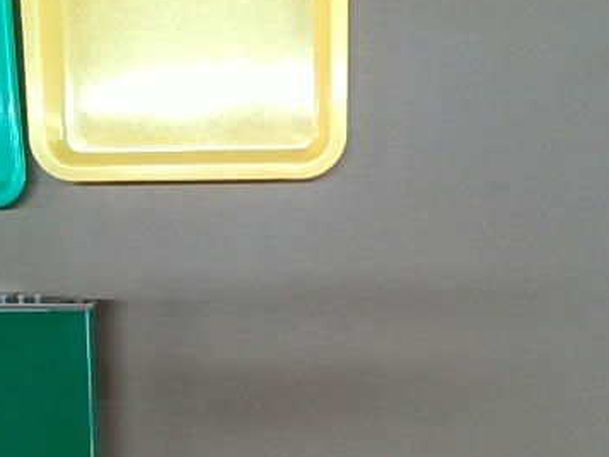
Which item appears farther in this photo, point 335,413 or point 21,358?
point 335,413

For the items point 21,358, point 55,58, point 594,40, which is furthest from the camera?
point 594,40

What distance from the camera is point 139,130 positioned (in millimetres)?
570

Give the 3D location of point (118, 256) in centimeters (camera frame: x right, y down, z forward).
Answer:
(-16.6, 2.5, 57.7)

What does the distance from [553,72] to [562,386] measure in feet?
0.905

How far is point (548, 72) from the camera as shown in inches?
23.11

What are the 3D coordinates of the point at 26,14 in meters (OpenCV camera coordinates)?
(-0.227, -0.175, 0.532)

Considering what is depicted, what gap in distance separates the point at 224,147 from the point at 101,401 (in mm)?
258

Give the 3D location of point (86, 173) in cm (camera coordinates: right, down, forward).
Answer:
(-18.3, -4.6, 54.3)

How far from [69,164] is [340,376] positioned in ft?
0.991

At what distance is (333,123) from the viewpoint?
21.87 inches

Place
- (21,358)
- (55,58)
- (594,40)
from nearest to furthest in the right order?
(21,358)
(55,58)
(594,40)

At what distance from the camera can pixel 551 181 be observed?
59.5 cm

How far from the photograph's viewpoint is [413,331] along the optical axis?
1.963 ft

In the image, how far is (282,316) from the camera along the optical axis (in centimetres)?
59.0

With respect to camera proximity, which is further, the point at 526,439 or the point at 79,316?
the point at 526,439

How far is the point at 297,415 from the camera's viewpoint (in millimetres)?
598

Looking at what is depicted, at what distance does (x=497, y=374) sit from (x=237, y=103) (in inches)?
13.17

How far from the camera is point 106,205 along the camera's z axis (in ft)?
1.881

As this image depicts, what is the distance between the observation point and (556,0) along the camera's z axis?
583 millimetres

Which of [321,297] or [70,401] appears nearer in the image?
[70,401]

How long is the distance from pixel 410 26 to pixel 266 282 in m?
0.248

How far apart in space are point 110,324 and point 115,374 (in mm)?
47
